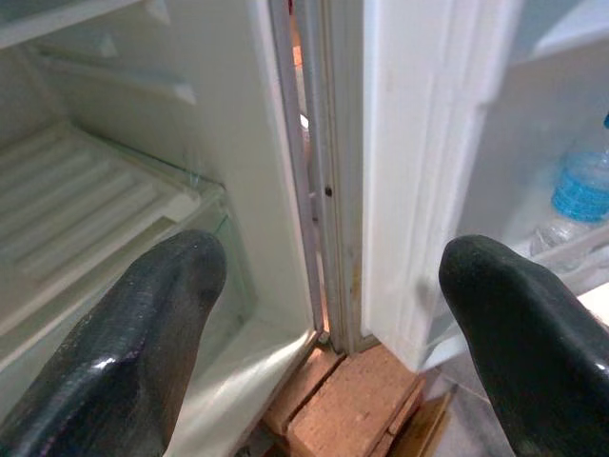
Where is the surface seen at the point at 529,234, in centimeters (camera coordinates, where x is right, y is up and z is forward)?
(26.1, -0.6, 44.8)

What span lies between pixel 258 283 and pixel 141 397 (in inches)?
17.91

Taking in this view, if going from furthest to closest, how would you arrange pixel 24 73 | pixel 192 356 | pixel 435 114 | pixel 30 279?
pixel 24 73 → pixel 30 279 → pixel 435 114 → pixel 192 356

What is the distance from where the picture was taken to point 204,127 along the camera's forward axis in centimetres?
34.8

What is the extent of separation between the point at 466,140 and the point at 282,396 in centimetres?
43.4

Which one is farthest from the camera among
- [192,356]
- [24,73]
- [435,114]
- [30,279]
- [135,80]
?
[24,73]

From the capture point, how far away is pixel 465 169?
22.6 cm

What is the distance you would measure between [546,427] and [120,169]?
39.1 centimetres

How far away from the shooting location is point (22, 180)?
371 millimetres

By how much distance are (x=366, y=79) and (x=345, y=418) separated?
0.432m

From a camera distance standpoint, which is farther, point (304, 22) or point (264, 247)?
point (264, 247)

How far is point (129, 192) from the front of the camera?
34.9cm

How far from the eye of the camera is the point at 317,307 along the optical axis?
48.4 centimetres

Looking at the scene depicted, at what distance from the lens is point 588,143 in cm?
37.2

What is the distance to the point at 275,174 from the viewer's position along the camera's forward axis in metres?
0.344

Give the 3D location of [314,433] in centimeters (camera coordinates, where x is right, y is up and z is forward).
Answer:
(0.8, -26.5, 49.3)

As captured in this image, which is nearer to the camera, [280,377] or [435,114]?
[435,114]

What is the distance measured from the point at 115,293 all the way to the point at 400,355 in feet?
1.400

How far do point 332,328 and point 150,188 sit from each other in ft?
0.954

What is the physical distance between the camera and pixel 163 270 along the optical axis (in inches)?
2.83

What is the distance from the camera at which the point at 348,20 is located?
0.227 meters

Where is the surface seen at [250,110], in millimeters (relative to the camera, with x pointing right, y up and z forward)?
(-46, 95, 304)

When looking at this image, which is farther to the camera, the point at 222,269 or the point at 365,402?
the point at 365,402
